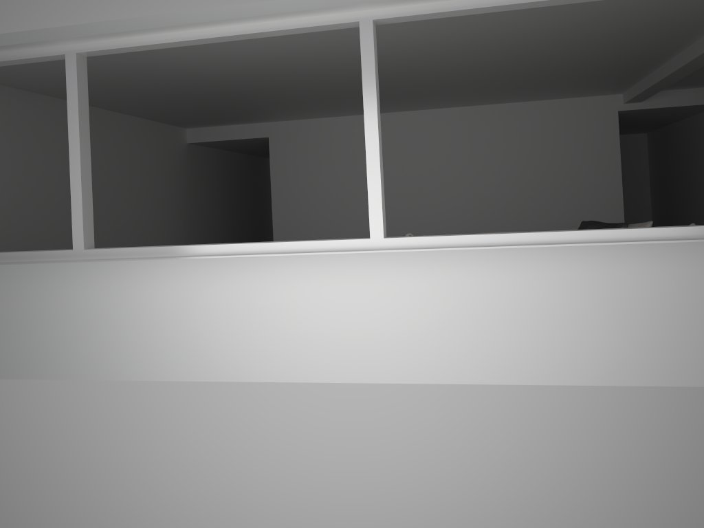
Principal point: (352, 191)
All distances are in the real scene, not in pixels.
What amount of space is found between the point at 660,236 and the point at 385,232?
4.85 ft

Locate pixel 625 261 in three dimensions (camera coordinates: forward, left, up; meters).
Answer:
(3.53, -1.59, -0.41)

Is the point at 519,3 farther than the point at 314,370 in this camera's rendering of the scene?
No

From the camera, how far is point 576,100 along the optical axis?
8690 millimetres

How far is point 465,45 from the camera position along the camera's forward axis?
17.8 feet

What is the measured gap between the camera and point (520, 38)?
5.27 m

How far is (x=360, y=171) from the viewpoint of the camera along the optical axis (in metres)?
9.32

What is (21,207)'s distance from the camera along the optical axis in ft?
20.4

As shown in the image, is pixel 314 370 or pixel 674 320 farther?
pixel 314 370

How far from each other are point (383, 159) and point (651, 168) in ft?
20.1

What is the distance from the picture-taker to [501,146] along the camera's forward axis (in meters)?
8.90

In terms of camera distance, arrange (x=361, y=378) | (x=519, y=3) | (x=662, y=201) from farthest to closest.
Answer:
1. (x=662, y=201)
2. (x=361, y=378)
3. (x=519, y=3)

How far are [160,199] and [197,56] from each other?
4.14 metres

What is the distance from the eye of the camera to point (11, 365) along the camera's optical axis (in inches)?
171

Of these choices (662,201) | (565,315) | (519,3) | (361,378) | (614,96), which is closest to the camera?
(519,3)

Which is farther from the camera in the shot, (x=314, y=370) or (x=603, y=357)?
(x=314, y=370)

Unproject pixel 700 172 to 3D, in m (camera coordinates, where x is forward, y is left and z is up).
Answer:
(9.43, -5.42, 0.29)

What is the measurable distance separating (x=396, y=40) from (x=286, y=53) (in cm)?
99

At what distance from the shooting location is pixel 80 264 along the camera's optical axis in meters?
4.25

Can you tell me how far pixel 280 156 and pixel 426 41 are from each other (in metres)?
4.78

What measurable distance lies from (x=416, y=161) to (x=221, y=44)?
4.72 m

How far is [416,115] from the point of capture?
9.15m

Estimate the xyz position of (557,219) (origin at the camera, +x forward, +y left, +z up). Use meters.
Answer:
(8.73, -2.96, -0.41)
